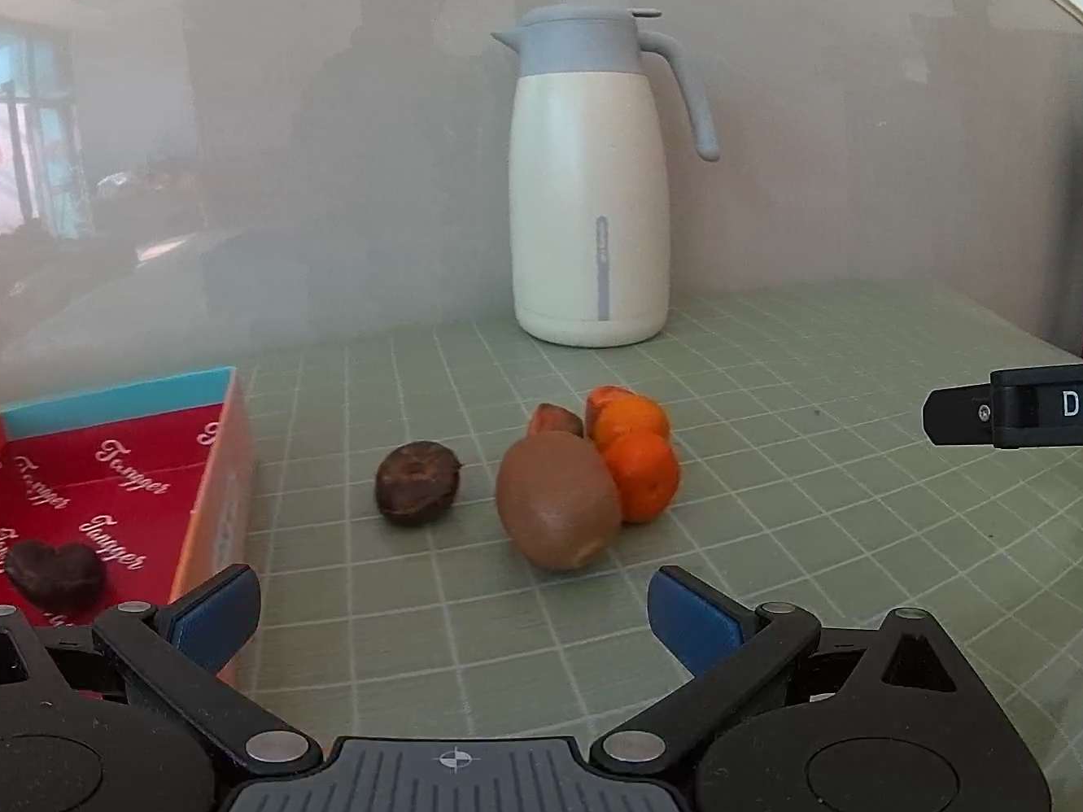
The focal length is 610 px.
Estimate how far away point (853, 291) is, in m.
0.558
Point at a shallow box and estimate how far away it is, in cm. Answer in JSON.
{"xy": [141, 473], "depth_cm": 33.4}
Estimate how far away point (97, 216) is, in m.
0.474
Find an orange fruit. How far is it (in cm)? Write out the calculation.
Position in the image: (644, 466)
Edge pixels: (631, 432), (659, 514)
Apparent size = √((659 - 631)² + (514 - 432)²) = 87 px
Actual size ≈ 3.9 cm
Distance from the camera = focal length × actual size / apparent size = 610 × 3.9 / 87 = 27.3 cm
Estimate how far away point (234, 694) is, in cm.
7.0
